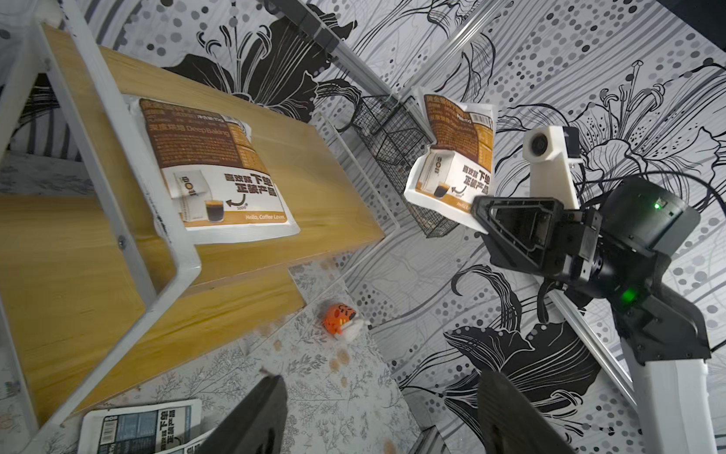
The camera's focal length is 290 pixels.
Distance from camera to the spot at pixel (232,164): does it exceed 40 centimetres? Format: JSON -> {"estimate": false}
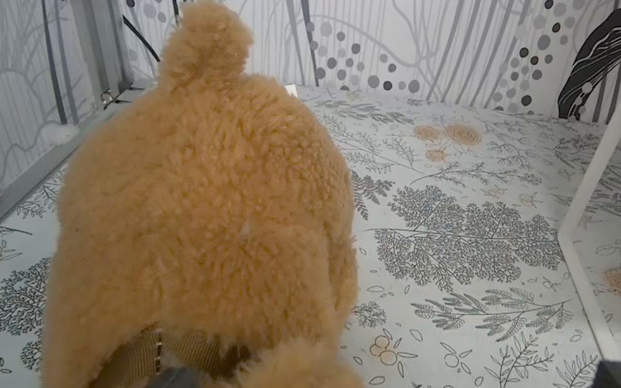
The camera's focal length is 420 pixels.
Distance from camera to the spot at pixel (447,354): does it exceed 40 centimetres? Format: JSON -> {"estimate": false}
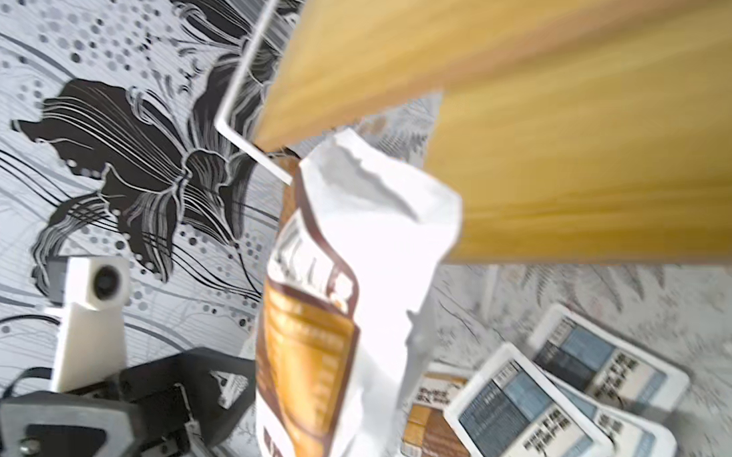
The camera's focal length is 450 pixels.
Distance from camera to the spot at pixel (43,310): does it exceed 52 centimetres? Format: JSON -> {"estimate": true}
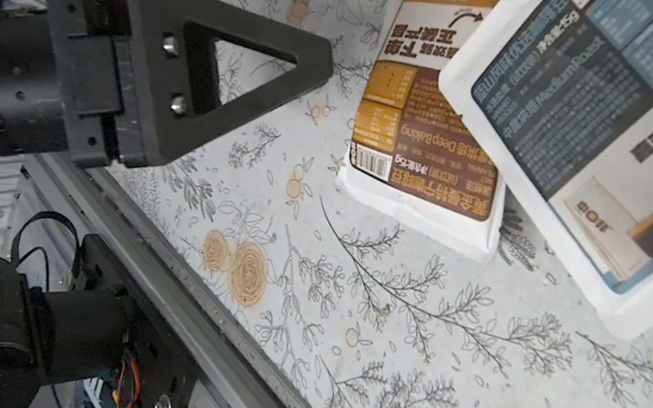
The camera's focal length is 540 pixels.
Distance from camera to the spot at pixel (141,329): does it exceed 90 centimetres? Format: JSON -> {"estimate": false}
